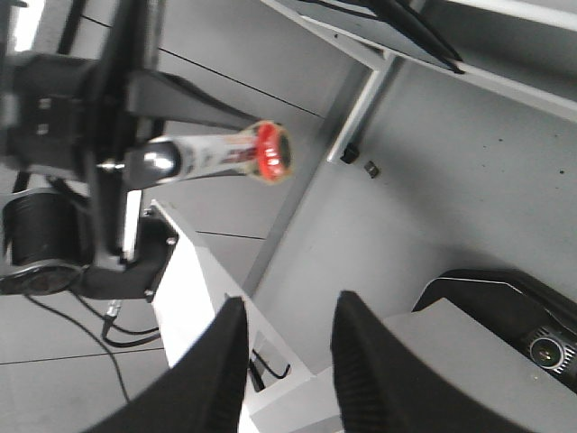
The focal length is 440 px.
quick check: the spot at pixel (11, 127) or the marker at (212, 156) closer to cam?
Answer:
the marker at (212, 156)
Is the separation between the spot at pixel (232, 334) and the camera under 12 cm?
Answer:
yes
Are the camera and the spot at pixel (489, 376) separated by more than 41 cm?
Answer:
yes
Which one is less deep in the scene, the spot at pixel (102, 386) or the spot at pixel (313, 62)?
Answer:
the spot at pixel (313, 62)
Find the distance between the spot at pixel (326, 159) and the camera.
Answer:
130.6 cm
